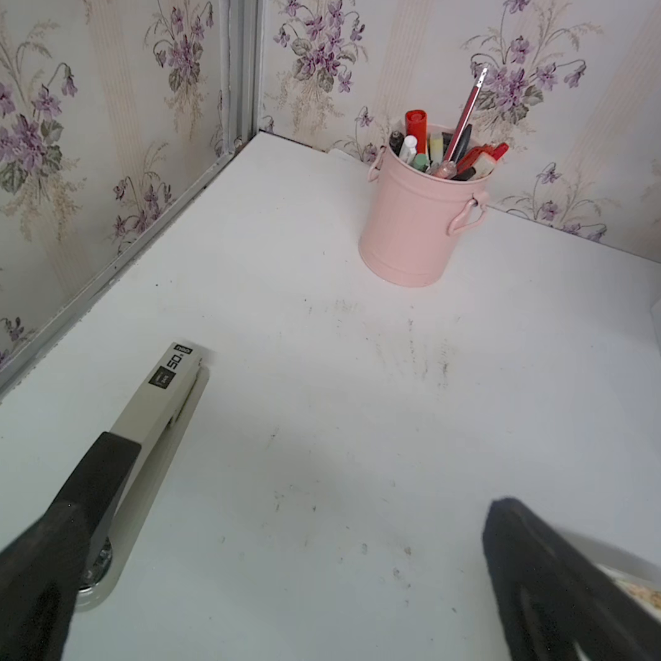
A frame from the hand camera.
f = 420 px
- How far apart sideways are the gripper tips and the pink pen cup at x=422, y=206, and in what direction (inches)? Format: JSON Use signs: + is right.
- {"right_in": 4.5}
- Would the pink pen cup at x=422, y=206 remain out ahead of the end effector after it moves 5.7 inches forward? Format: JSON
- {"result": true}
